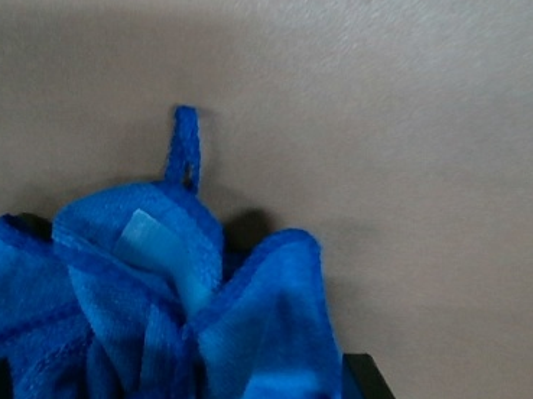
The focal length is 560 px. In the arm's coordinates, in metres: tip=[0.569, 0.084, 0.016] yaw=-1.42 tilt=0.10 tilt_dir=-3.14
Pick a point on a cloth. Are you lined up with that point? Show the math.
Cloth: at (176, 376)
Where the gripper would land: (177, 366)
Offset right in the image ≈ 0.001 m
Offset up in the image ≈ 0.008 m
Image right, in the arm's axes = (cos(yaw), sin(yaw)) = (cos(-1.42), sin(-1.42)) = (0.150, -0.989)
Image up, in the arm's axes = (-sin(yaw), cos(yaw)) = (0.989, 0.150)
Move = offset right · image right + offset up · image up = 0.001 · (0.150, -0.989) + 0.008 · (0.989, 0.150) = (0.008, 0.000) m
Goal = tip + move = (0.569, 0.084) + (0.008, 0.000) = (0.577, 0.084) m
Distance to move = √(0.008² + 0.000²) = 0.008 m
Lined up (within 0.02 m)? 0.008 < 0.02, so yes
